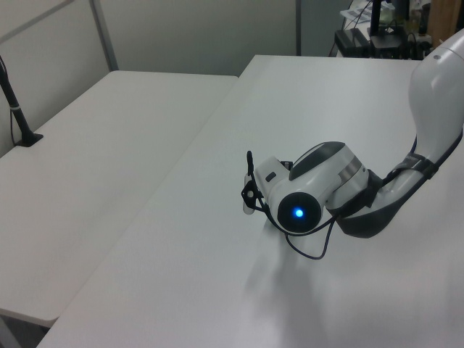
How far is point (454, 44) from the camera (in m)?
0.696
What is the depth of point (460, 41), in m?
0.693
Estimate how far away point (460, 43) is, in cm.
69.1
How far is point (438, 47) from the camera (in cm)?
72.3
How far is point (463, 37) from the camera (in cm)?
69.5
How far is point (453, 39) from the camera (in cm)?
70.6
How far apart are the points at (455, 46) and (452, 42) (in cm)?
1.3
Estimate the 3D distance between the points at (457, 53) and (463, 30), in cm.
5.3
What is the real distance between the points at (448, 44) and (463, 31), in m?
0.033
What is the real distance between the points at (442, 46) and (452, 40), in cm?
1.7
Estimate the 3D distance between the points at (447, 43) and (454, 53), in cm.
2.6
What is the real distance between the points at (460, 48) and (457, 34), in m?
0.042
